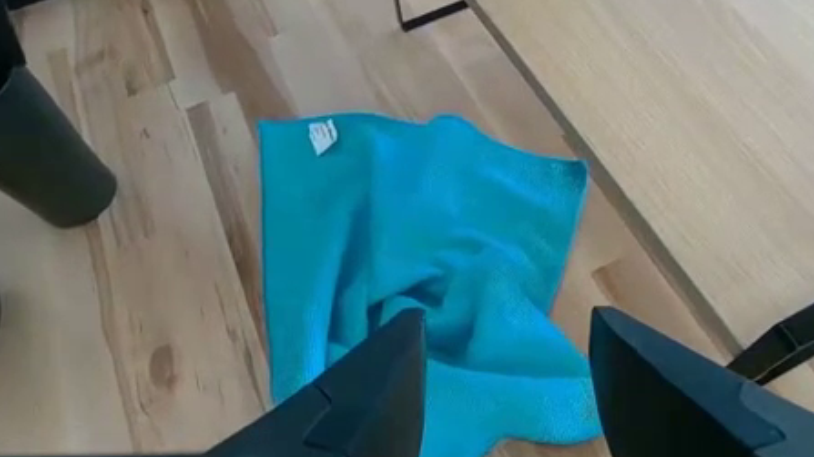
Question: Please indicate whether the blue cloth at column 421, row 219 is to the left or right of the robot's gripper in the image.
Answer: left

Question: is the black cup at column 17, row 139 on the left or right of the robot's hand in this shot?
Answer: left

Question: Is 600 millimetres of forward travel too little to carry the fingertips to the point where they line up with the blue cloth at column 421, row 219?
Answer: no

Question: Tell me whether the blue cloth at column 421, row 219 needs to go down or up in the image to reach the black cup.
Answer: up

